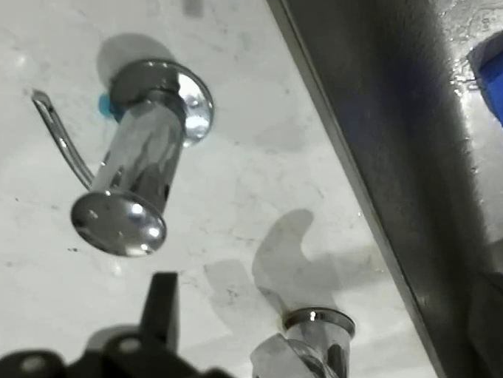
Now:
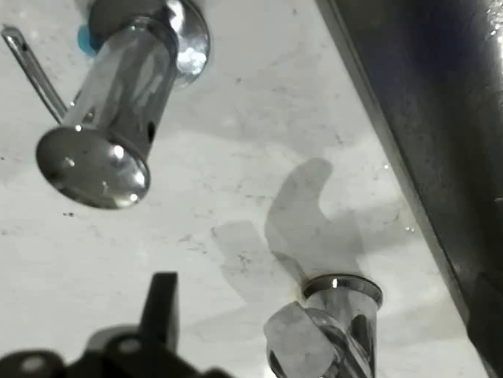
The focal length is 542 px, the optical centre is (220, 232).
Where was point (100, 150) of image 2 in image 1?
[123, 209]
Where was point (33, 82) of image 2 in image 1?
[56, 138]
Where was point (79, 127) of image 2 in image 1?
[108, 192]
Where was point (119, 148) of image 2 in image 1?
[138, 206]
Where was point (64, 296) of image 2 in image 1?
[61, 323]
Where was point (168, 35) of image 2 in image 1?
[178, 106]
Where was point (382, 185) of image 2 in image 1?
[357, 232]
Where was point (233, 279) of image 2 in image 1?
[221, 311]
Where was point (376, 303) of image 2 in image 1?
[349, 334]
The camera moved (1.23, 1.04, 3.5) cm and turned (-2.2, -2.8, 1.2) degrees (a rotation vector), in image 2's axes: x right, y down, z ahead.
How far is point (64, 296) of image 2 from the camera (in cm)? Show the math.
Same point in image 1: (61, 323)
Lens distortion: small
Corrected for the turn = (61, 323) rotated by (2.2, 2.8, -1.2) degrees = (92, 304)
Disparity in x = 92 - 64 = 28 px
Pixels from centre = 92 - 220 = -128 px
Depth = (focal length * move right - pixels from centre * move ahead) / disparity = (542 * 1.23 - (-128) * 3.5) / 28 = (666.66 - (-448)) / 28 = 1114.66 / 28 = 39.8 cm
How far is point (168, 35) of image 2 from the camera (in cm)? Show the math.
Same point in image 1: (178, 106)
Lens distortion: small
Corrected for the turn = (178, 106) rotated by (2.2, 2.8, -1.2) degrees = (201, 85)
Disparity in y = 85 - 35 = 50 px
Pixels from centre = 85 - 232 = -147 px
Depth = (focal length * move down - pixels from centre * move ahead) / disparity = (542 * 1.04 - (-147) * 3.5) / 50 = (563.68 - (-514.5)) / 50 = 1078.18 / 50 = 21.6 cm
